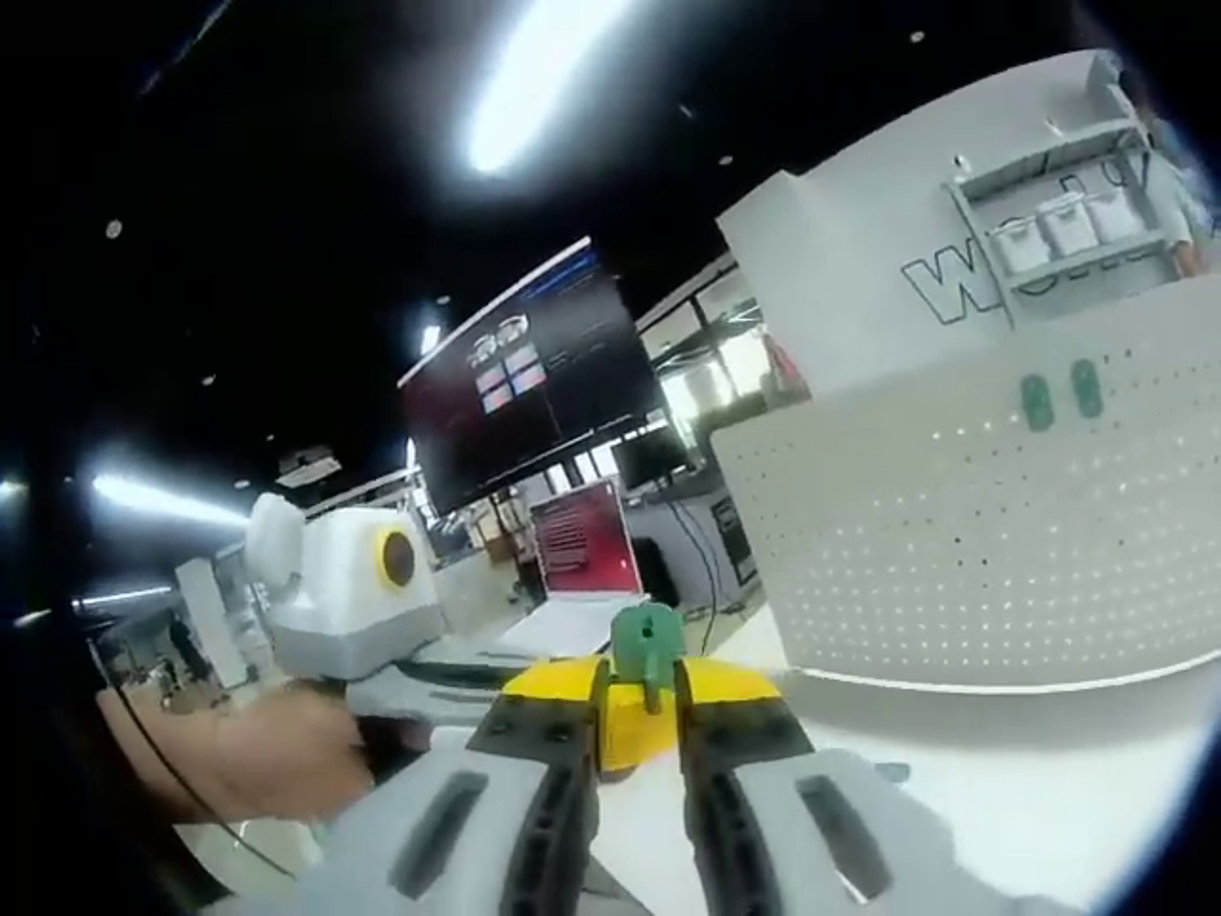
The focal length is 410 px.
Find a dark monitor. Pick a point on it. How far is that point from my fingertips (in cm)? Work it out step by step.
Where the fingertips would meet: at (669, 634), depth: about 12.8 cm
Dark monitor: at (651, 457), depth: about 304.1 cm
Ahead = object depth - fingertip depth = 304.1 - 12.8 = 291.3 cm
Right of the fingertips: about 10.9 cm
Down from the fingertips: about -15.1 cm
Distance = sqrt(ahead^2 + right^2 + down^2) = sqrt(291.3^2 + 10.9^2 + (-15.1)^2) = 291.9 cm
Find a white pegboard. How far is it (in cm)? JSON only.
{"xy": [943, 544], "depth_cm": 29.7}
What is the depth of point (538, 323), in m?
0.694
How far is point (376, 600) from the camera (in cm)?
12.7
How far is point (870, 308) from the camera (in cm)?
222.0
